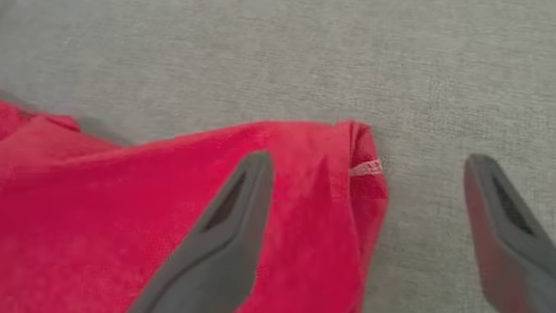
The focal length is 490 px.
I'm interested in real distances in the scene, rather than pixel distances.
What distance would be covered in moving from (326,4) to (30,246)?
7.19 inches

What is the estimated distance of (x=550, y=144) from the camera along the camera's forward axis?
20.5 centimetres

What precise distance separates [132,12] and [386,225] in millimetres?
199

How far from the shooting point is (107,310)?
0.192 metres

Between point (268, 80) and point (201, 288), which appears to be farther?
point (268, 80)

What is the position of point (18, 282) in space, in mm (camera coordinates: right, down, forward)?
(-95, 45, 204)

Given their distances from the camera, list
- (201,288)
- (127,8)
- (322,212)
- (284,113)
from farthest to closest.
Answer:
(127,8)
(284,113)
(322,212)
(201,288)

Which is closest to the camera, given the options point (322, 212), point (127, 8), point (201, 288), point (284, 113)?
point (201, 288)

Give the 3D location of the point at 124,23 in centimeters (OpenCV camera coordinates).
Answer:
(-9.0, -7.8, 29.4)

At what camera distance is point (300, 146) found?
0.635 feet

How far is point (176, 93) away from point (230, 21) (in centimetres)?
5.5

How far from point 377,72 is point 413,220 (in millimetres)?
80

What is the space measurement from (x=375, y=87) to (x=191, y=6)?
12.7cm

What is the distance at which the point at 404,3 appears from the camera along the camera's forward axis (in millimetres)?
265

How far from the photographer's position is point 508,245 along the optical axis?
0.079 m

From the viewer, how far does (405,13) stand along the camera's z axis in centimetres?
26.0

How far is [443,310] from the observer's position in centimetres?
18.6

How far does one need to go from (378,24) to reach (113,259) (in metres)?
0.170

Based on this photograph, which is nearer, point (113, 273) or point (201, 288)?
point (201, 288)

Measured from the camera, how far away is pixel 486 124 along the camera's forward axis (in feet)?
0.706

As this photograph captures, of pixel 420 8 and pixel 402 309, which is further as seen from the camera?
pixel 420 8

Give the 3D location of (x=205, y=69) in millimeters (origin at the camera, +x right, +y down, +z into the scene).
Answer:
(-38, -46, 262)

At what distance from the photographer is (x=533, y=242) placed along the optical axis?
7.8 cm
